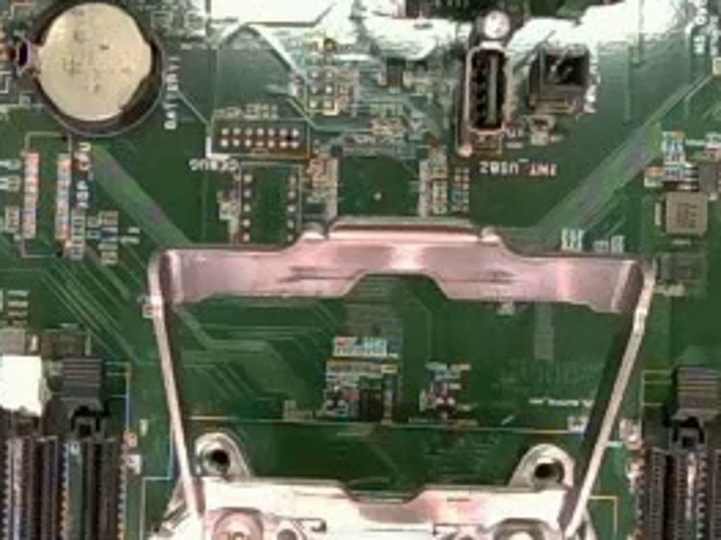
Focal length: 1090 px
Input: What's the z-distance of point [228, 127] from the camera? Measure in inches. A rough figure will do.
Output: Point [228, 127] lies at roughly 7 in from the camera.
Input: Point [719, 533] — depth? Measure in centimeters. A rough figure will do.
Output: The camera is separated from point [719, 533] by 18 cm.
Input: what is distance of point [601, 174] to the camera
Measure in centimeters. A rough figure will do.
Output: Point [601, 174] sits 19 cm from the camera.
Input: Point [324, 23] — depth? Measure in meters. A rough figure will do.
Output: Along the camera's viewing axis, point [324, 23] is 0.19 m out.
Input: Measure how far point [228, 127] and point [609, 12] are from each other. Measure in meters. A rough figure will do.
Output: A straight line from point [228, 127] to point [609, 12] would be 0.07 m long.
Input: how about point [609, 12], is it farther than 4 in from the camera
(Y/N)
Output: Y.
